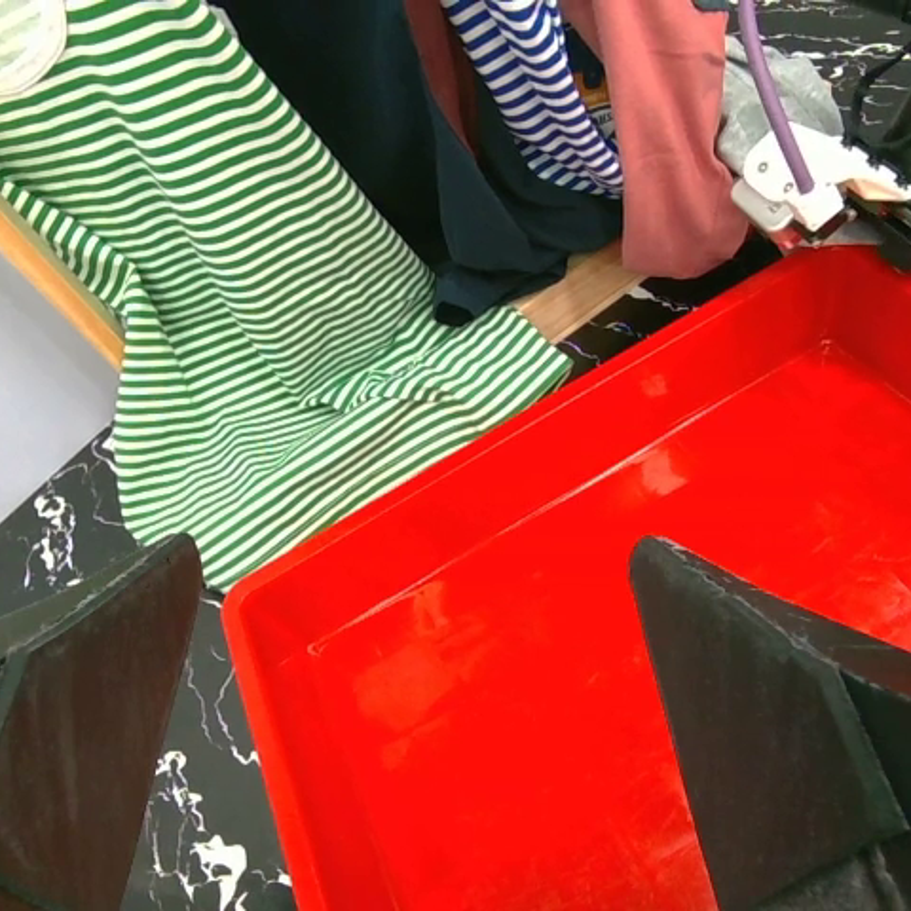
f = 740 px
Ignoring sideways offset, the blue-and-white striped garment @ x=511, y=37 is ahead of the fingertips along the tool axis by 0.29 m.
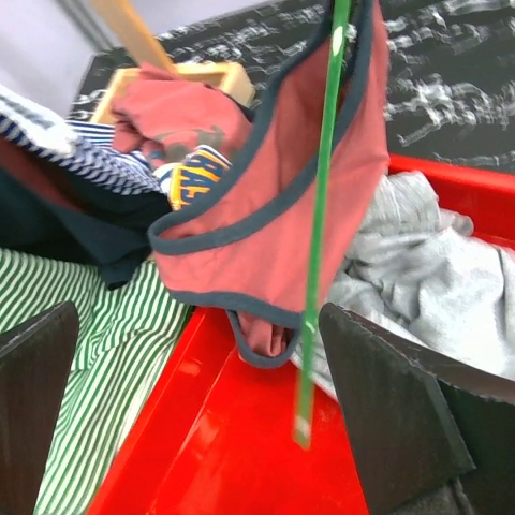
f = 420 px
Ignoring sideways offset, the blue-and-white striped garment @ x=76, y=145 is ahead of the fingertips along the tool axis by 0.17 m.
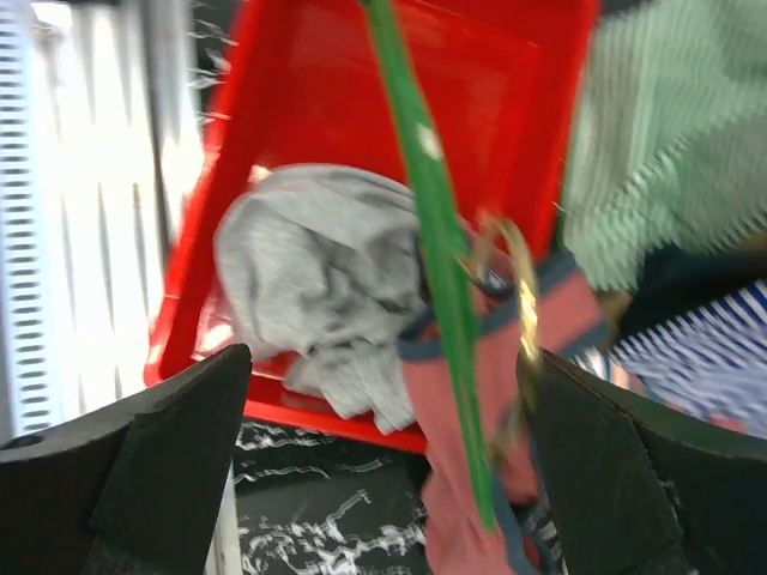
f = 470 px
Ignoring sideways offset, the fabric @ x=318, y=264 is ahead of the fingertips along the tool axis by 0.19 m.
